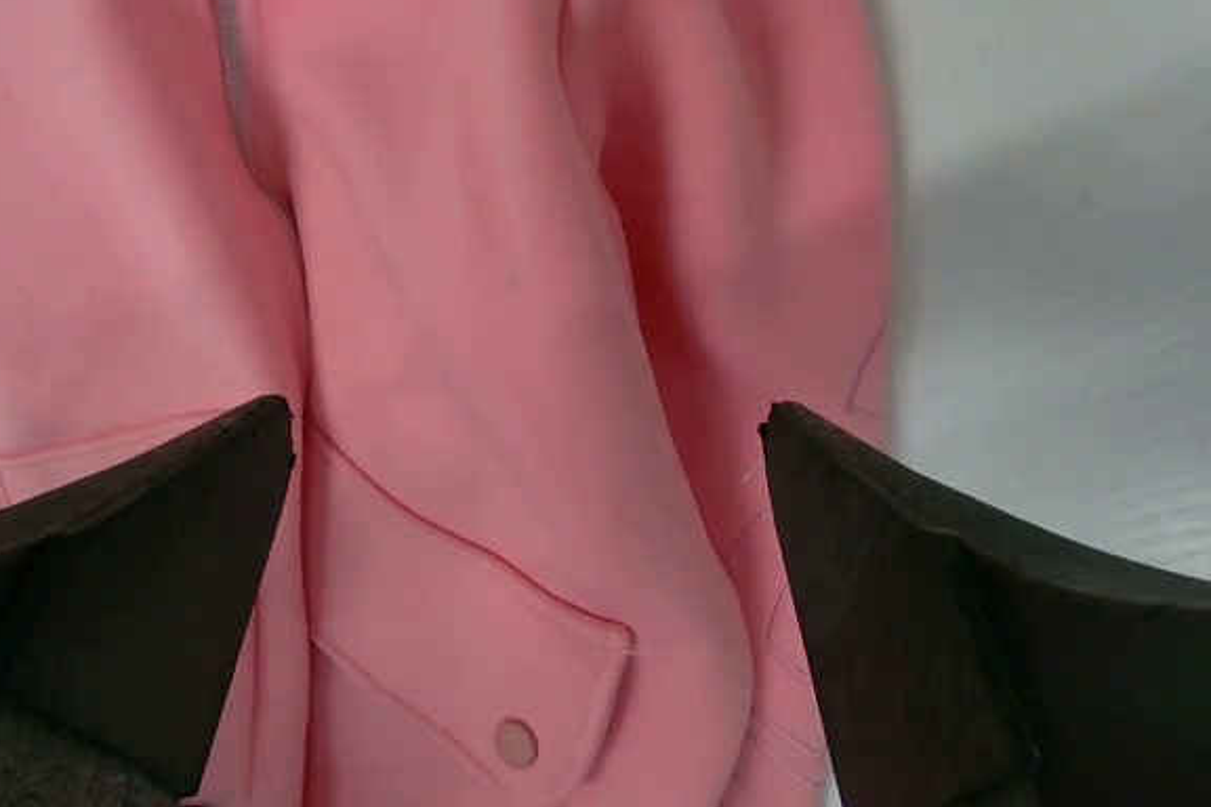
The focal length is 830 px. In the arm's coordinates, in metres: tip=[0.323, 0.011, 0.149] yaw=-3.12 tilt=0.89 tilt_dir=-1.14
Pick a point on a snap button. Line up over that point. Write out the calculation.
Snap button: at (518, 745)
Spot straight below the gripper: (710, 348)
Gap right in the picture ≈ -0.054 m
Gap up in the picture ≈ -0.131 m
Picture right, in the arm's axes = (cos(yaw), sin(yaw)) = (cos(-3.12), sin(-3.12)) = (-1.000, -0.022)
Picture up, in the arm's axes = (-sin(yaw), cos(yaw)) = (0.022, -1.000)
Move = gap right · picture right + gap up · picture up = -0.054 · (-1.000, -0.022) + (-0.131) · (0.022, -1.000) = (0.051, 0.132) m
Target = tip + move = (0.323, 0.011) + (0.051, 0.132) = (0.374, 0.143) m
Distance to move = √(0.051² + 0.132²) = 0.142 m
Lined up already (within 0.02 m)? 0.142 ≥ 0.02, so no
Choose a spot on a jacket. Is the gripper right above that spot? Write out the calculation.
Jacket: at (450, 131)
Spot straight below the gripper: (710, 348)
Gap right in the picture ≈ -0.078 m
Gap up in the picture ≈ 0.068 m
Picture right, in the arm's axes = (cos(yaw), sin(yaw)) = (cos(-3.12), sin(-3.12)) = (-1.000, -0.022)
Picture up, in the arm's axes = (-sin(yaw), cos(yaw)) = (0.022, -1.000)
Move = gap right · picture right + gap up · picture up = -0.078 · (-1.000, -0.022) + 0.068 · (0.022, -1.000) = (0.079, -0.066) m
Target = tip + move = (0.323, 0.011) + (0.079, -0.066) = (0.402, -0.055) m
Distance to move = √(0.079² + (-0.066)²) = 0.103 m
Lined up (within 0.02 m)? 0.103 ≥ 0.02, so no
